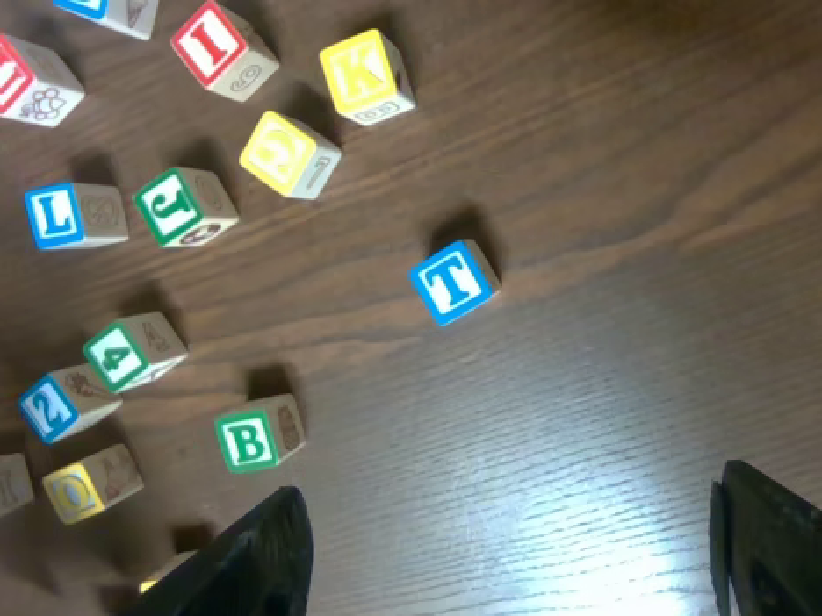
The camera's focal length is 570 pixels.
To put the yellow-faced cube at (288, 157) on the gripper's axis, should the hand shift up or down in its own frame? Up.
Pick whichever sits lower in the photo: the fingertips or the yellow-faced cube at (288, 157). The fingertips.
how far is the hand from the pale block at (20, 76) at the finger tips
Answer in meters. Roughly 0.339 m.
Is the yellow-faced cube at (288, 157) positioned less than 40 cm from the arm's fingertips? Yes.
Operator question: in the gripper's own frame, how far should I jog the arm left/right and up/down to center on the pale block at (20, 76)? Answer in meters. Left by 0.240 m and up by 0.062 m.
